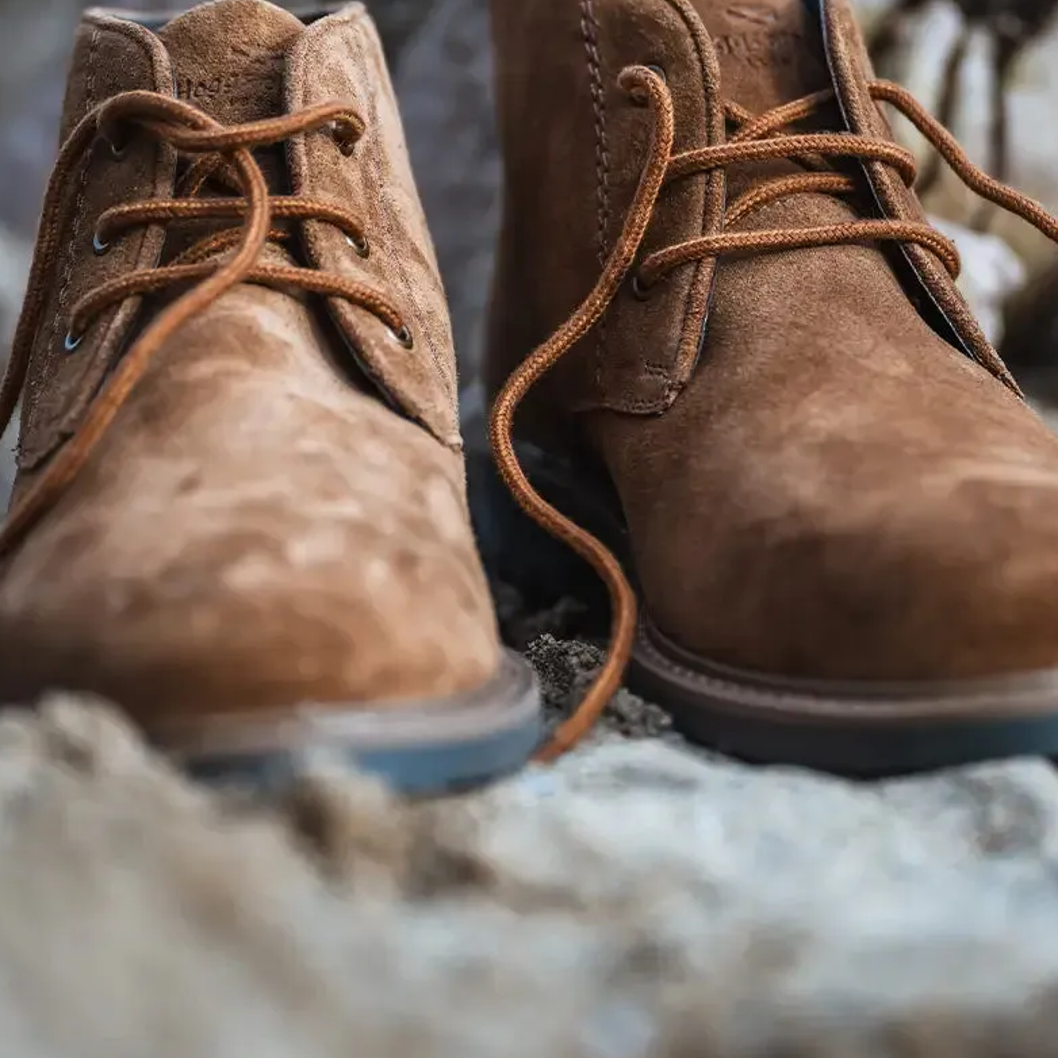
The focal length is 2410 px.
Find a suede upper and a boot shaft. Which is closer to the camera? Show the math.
Suede upper: pixel (245, 420), depth ≈ 44.5 cm
Boot shaft: pixel (610, 150), depth ≈ 54.0 cm
Compare the depths: 44.5 < 54.0
Closer to the camera: suede upper
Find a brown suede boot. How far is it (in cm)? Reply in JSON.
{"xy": [798, 398], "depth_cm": 48.6}
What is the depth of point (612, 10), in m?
0.540
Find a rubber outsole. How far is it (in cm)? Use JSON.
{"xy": [853, 708], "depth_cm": 43.5}
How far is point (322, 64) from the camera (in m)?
0.509
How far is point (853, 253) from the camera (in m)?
0.522
